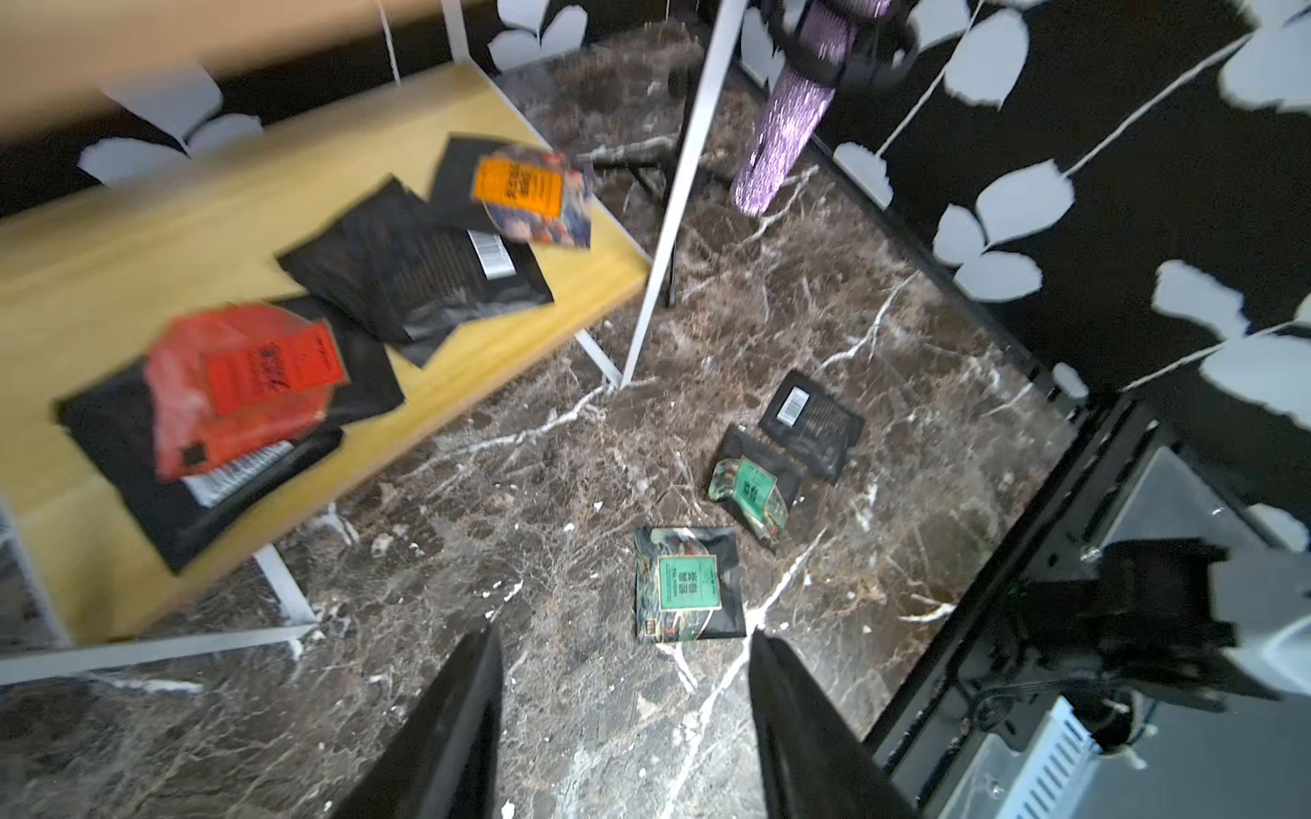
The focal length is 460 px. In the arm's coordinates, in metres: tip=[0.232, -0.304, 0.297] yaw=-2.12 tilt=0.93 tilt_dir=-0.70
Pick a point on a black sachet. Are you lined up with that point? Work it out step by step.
Black sachet: at (170, 525)
Where the gripper would land if lowered straight down: (574, 642)
Error right in the picture ~ -0.170 m
Error up in the picture ~ 0.042 m
Picture right, in the arm's axes = (cos(yaw), sin(yaw)) = (cos(-2.12), sin(-2.12)) = (-0.522, -0.853)
Picture up, in the arm's axes = (-sin(yaw), cos(yaw)) = (0.853, -0.522)
Move = error right * picture right + error up * picture up = -0.170 * (-0.522, -0.853) + 0.042 * (0.853, -0.522) = (0.125, 0.123) m
Goal = tip + move = (0.232, -0.304) + (0.125, 0.123) = (0.357, -0.181) m
Length of the move = sqrt(0.125**2 + 0.123**2) = 0.175 m
Lined up (within 0.02 m)? 0.175 >= 0.02, so no
